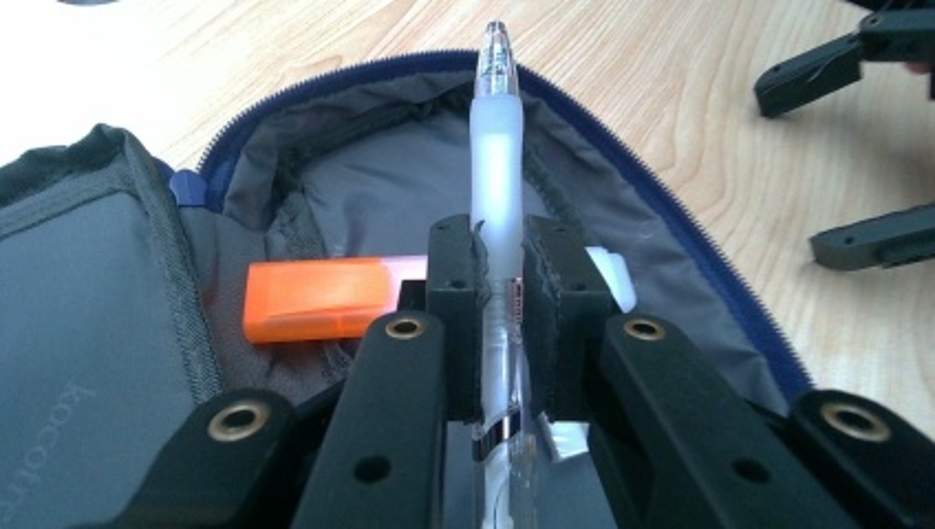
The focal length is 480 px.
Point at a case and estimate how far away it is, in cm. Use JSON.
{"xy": [682, 254], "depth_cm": 16.6}
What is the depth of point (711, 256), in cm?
16.3
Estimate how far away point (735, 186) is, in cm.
21.2
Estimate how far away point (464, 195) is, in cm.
18.2
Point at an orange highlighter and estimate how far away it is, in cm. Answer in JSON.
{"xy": [320, 300], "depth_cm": 13.8}
